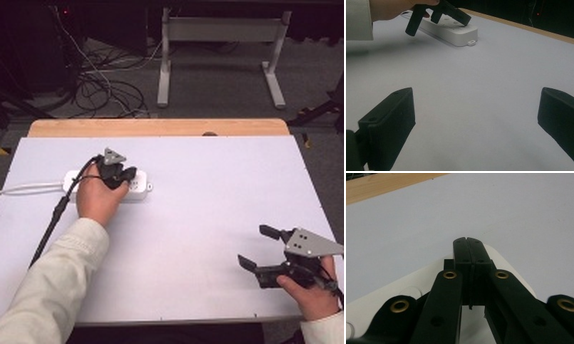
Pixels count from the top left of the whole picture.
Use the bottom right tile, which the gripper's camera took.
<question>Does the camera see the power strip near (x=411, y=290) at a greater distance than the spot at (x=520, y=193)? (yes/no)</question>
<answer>no</answer>
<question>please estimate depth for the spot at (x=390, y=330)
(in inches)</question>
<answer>Roughly 1.9 in.</answer>
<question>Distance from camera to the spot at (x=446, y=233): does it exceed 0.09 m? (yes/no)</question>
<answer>yes</answer>
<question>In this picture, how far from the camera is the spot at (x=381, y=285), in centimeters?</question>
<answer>About 13.3 cm.</answer>
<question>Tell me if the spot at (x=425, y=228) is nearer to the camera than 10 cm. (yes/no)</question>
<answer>no</answer>
